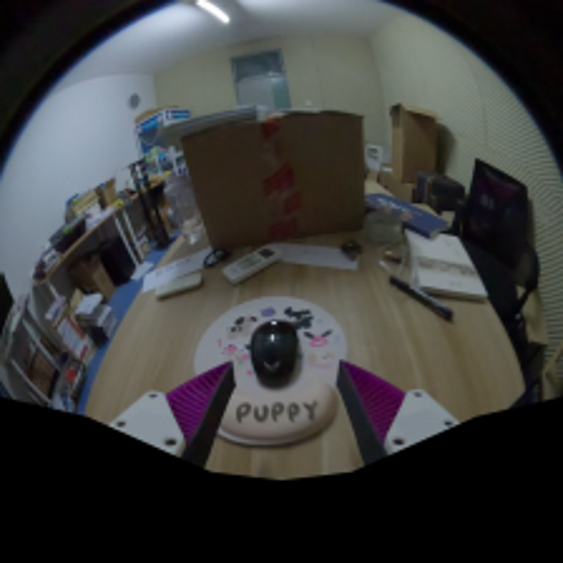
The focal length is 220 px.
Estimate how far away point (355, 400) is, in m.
0.100
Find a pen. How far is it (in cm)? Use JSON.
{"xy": [433, 302], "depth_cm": 31.4}
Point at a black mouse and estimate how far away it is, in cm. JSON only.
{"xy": [275, 345], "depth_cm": 27.2}
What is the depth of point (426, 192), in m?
1.389
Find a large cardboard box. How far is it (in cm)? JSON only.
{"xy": [295, 172], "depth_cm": 44.9}
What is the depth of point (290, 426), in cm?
20.4
